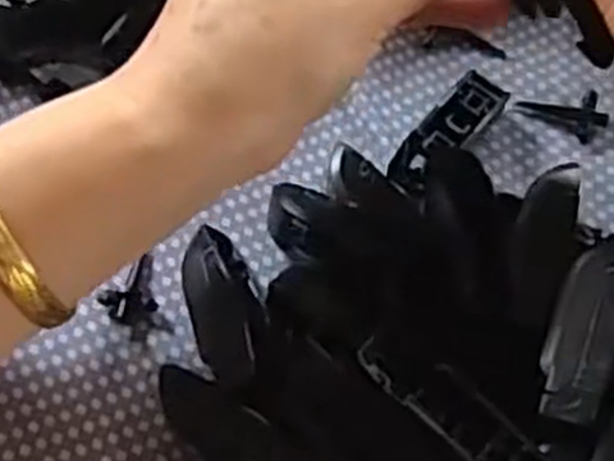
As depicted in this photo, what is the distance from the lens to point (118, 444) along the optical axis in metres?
0.299

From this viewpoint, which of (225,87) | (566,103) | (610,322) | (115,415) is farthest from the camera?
(566,103)

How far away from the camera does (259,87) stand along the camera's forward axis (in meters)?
0.238

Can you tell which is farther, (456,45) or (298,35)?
(456,45)

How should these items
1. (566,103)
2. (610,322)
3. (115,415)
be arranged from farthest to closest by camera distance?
(566,103) → (115,415) → (610,322)

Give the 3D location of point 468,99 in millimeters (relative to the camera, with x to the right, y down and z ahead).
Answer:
(54, -43, 339)

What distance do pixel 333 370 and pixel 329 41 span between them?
0.096 metres

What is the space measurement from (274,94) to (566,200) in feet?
0.356

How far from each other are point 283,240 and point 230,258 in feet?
0.057

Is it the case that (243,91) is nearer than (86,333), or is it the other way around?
(243,91)

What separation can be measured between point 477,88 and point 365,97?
3.8cm

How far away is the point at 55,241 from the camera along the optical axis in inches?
9.50

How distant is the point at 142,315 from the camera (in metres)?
0.311

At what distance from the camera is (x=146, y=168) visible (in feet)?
0.779

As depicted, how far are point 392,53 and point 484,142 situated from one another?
0.152 ft

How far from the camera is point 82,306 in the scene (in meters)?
0.311

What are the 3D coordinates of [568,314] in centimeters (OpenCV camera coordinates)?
(7.0, 2.2, 27.6)

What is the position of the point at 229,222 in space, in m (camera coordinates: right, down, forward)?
(-0.025, -0.003, 0.328)

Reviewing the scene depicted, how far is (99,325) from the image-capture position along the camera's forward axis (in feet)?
1.018

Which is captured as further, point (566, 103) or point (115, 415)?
point (566, 103)

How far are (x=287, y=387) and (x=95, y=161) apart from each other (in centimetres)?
9.3

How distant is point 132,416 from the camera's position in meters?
0.302

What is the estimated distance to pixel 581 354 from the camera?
0.883ft
